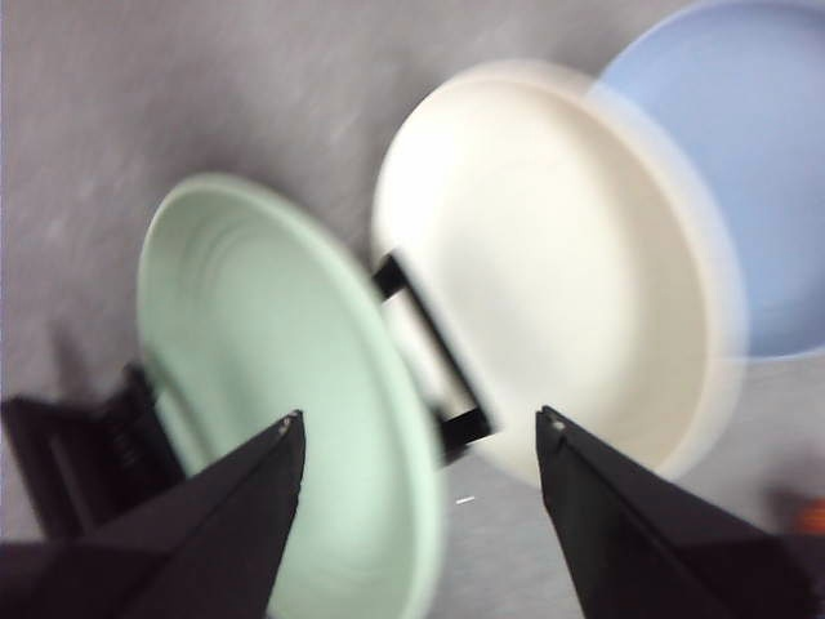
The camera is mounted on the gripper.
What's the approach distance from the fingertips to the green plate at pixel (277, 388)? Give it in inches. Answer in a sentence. To be level with the green plate at pixel (277, 388), the gripper must still advance 5.0 inches.
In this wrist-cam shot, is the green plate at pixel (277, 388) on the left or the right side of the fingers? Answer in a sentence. To line up with the green plate at pixel (277, 388), the gripper must shift left.
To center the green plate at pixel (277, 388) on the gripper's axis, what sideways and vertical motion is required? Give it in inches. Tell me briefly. It's 2.6 inches left and 2.3 inches down.
